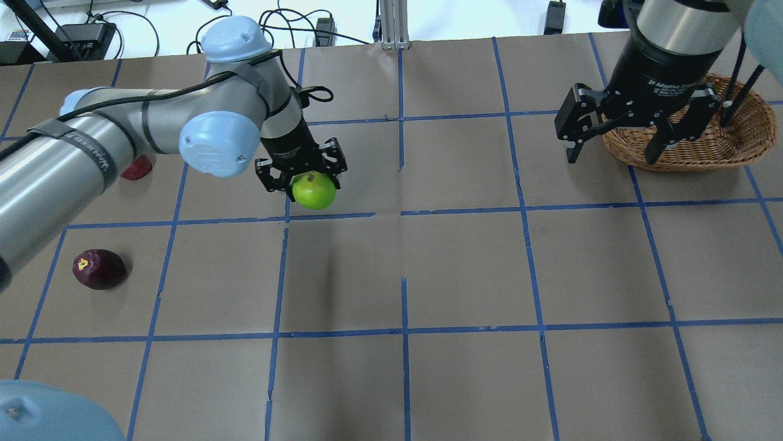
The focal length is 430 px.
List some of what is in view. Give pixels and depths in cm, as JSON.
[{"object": "aluminium frame post", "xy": [394, 13], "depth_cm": 97.1}, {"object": "black power adapter", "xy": [327, 24], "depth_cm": 120.5}]
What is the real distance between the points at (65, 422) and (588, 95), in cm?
48.5
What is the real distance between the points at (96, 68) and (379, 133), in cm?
76.5
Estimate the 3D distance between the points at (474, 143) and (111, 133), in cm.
69.4
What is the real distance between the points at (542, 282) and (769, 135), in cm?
53.5
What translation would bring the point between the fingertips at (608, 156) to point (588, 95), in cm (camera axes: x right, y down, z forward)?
-6.2, -5.1, -8.3
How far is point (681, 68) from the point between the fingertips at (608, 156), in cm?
16.2
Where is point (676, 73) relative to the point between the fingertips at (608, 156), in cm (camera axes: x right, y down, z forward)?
-1.9, -4.9, -15.4
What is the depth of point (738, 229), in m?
0.83
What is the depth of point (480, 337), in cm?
77.2
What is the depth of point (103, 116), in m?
0.45
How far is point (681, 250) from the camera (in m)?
0.82
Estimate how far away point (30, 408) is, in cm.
19.8
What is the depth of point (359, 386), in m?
0.75
